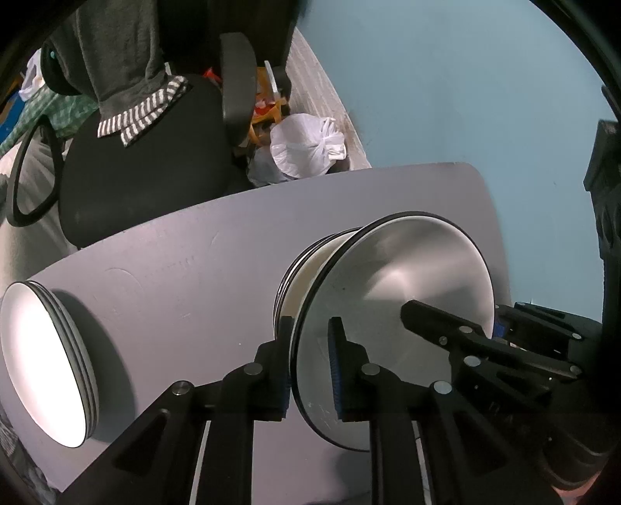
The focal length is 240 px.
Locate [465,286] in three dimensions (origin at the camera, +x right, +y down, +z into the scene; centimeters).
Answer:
(8.8, 1.4, 11.4)

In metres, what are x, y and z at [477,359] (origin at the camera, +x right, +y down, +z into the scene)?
(0.063, 0.037, 0.068)

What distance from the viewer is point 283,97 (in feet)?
2.76

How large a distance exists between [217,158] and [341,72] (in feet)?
1.31

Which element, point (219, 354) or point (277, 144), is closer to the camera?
point (219, 354)

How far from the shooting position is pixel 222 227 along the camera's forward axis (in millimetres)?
189

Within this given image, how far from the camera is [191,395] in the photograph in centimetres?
6.2

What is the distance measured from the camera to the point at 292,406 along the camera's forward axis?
0.19 metres

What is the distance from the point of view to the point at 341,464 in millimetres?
192

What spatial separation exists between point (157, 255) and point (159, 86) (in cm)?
47.9

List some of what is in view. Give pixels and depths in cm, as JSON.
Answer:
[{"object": "black office chair", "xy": [148, 154], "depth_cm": 37.4}, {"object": "blue wall", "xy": [446, 96], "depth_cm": 25.8}, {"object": "grey table", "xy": [174, 272], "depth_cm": 17.6}, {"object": "white plastic bag", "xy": [307, 144], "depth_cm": 56.0}]

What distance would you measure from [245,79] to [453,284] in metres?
0.36

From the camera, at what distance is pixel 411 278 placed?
13.4 cm

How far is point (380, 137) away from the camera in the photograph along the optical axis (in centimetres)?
46.4

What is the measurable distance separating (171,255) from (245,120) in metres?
0.21

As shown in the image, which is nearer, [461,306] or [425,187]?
[461,306]

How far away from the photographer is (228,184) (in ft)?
1.44
